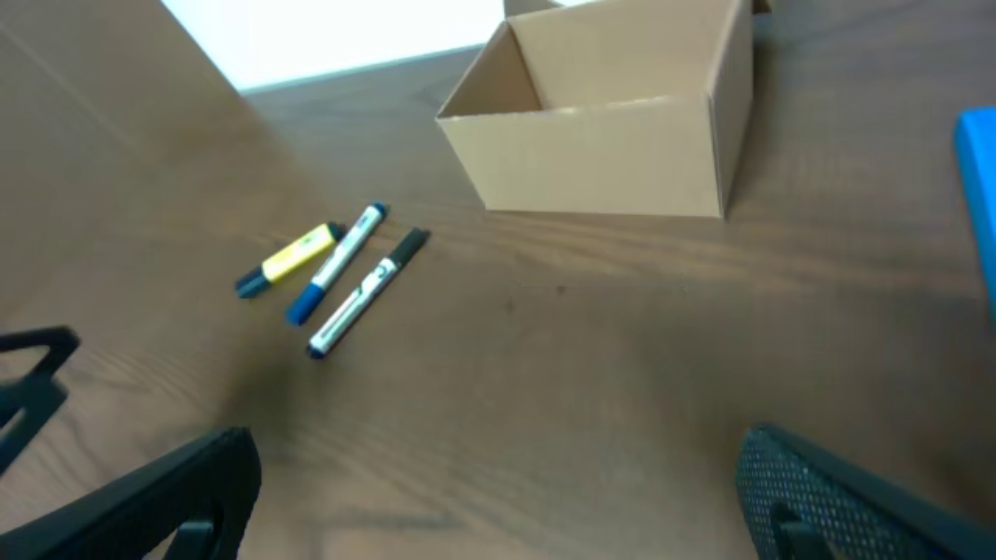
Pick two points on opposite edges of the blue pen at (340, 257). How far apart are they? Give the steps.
Actual size ~ 13.7 cm
Edge pixels: (291, 323), (381, 204)
Apparent size = sqrt((381 - 291)**2 + (323 - 204)**2) = 149 px
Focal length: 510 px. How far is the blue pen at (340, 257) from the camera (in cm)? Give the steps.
Depth = focal length * actual size / apparent size = 510 * 13.7 / 149 = 46.9 cm
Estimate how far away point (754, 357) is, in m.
0.273
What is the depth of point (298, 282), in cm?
48.3
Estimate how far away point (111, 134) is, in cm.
81.1
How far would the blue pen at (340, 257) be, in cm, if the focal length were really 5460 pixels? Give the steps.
Depth = focal length * actual size / apparent size = 5460 * 13.7 / 149 = 502.0 cm
